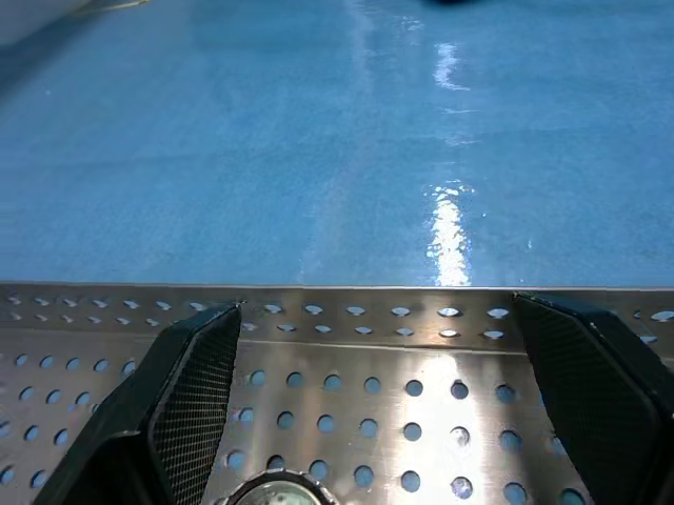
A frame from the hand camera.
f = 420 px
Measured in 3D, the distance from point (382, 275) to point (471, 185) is 68 millimetres.
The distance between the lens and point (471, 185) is 203 millimetres.
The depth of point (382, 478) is 131 millimetres.
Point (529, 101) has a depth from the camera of 240 millimetres.
